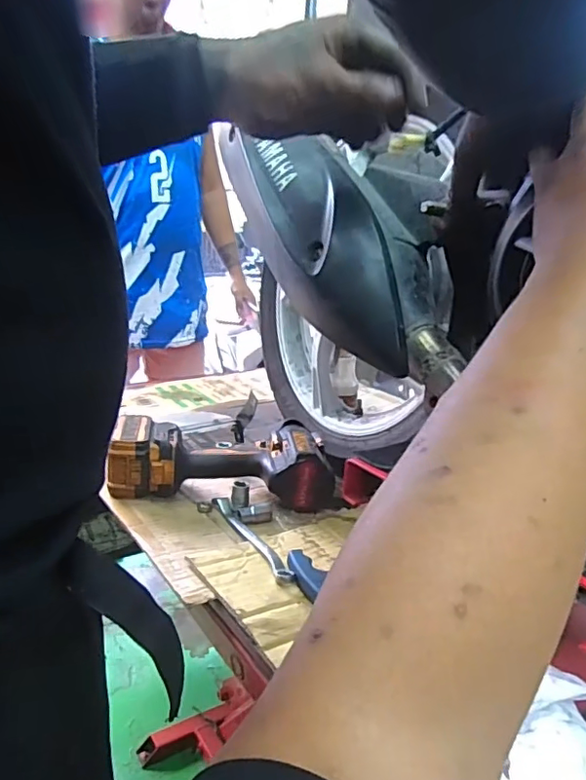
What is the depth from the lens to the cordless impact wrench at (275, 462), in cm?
69.6
